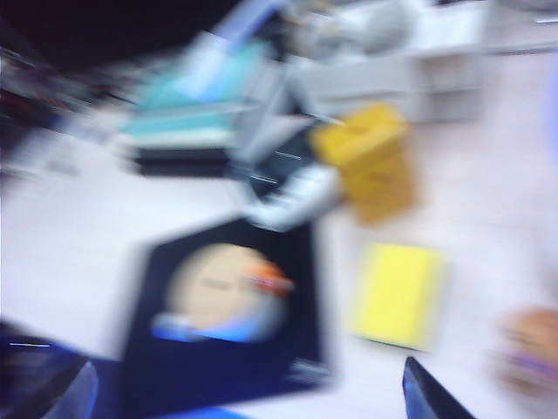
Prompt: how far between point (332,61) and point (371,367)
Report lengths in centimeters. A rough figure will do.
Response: approx. 37 cm

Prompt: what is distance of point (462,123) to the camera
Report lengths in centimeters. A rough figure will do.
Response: approx. 52 cm

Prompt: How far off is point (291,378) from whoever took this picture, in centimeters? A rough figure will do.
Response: approx. 43 cm

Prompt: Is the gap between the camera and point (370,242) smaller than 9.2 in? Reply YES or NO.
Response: NO

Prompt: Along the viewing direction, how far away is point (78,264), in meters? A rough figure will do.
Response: approx. 0.72 m

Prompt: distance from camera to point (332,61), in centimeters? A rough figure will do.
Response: approx. 52 cm

